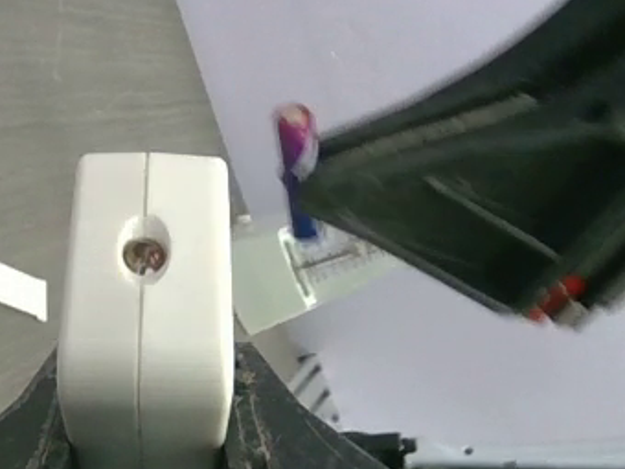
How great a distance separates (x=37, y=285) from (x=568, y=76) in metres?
0.342

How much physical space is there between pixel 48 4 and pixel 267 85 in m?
0.306

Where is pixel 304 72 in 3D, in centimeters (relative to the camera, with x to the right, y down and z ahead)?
(-1.2, -16.8, 84.1)

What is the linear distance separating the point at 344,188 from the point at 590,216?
2.92 inches

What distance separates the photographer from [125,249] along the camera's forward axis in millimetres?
90

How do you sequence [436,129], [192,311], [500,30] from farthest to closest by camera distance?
[500,30] > [436,129] > [192,311]

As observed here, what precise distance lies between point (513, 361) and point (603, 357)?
0.267ft

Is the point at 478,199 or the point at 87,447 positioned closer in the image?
the point at 87,447

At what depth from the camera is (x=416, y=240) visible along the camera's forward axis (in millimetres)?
243

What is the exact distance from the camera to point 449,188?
0.767ft

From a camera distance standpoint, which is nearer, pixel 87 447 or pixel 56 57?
pixel 87 447

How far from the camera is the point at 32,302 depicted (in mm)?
464

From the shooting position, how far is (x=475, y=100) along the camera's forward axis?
24.2 cm

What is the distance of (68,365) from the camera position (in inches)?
3.30

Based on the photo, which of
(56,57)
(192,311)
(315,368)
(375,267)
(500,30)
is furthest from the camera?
(315,368)

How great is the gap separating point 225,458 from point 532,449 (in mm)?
812

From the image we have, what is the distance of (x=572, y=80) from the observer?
245mm

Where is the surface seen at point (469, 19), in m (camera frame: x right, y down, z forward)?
(0.145, -0.205, 0.798)

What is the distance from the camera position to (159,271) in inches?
3.53

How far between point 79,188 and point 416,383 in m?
0.806

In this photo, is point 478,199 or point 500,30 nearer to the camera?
point 478,199

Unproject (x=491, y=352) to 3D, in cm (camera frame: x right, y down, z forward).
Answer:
(17.7, 12.0, 84.6)

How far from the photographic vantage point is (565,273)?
24.8 centimetres
